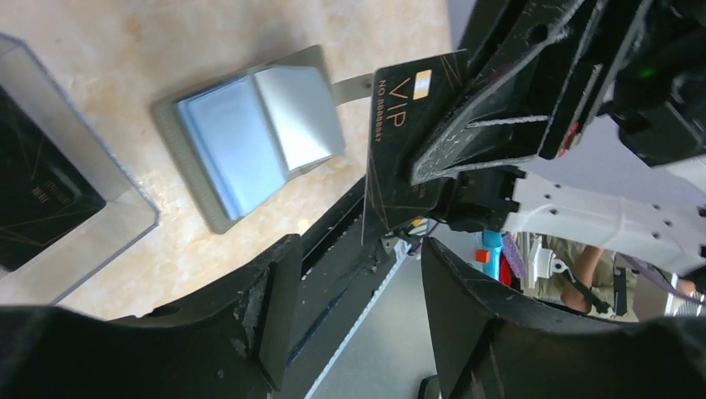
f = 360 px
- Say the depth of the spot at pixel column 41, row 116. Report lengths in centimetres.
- 19 cm.
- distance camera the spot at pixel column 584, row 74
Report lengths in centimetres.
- 16 cm.
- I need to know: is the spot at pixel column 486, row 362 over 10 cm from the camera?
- No.
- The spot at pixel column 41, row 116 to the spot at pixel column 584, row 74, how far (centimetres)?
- 27 cm.
